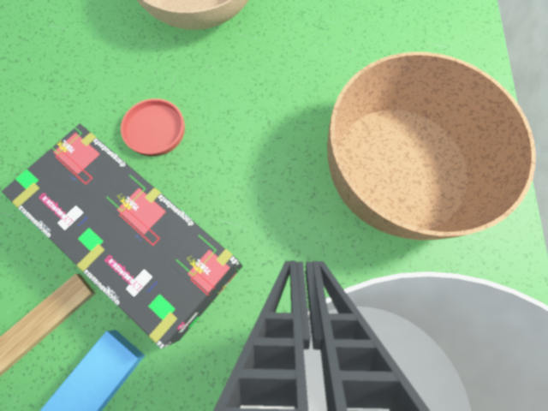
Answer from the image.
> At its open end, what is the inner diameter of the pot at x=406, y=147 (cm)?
13.1
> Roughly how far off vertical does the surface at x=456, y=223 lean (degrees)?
18
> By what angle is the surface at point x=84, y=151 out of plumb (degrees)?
90
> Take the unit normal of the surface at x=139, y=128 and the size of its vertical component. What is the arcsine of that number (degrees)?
90
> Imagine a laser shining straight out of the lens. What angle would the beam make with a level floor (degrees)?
73
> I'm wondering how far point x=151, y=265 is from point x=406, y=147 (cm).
22.0
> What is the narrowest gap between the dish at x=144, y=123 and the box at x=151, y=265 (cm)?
1.2
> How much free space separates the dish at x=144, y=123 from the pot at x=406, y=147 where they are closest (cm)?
12.0
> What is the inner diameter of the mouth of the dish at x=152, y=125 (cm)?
4.8
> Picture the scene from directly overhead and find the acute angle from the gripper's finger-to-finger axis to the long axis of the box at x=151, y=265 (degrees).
39
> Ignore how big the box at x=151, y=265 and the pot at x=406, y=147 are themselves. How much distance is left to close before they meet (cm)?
8.4
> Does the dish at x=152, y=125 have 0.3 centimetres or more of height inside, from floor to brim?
Yep.
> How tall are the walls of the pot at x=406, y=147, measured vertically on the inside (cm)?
5.4
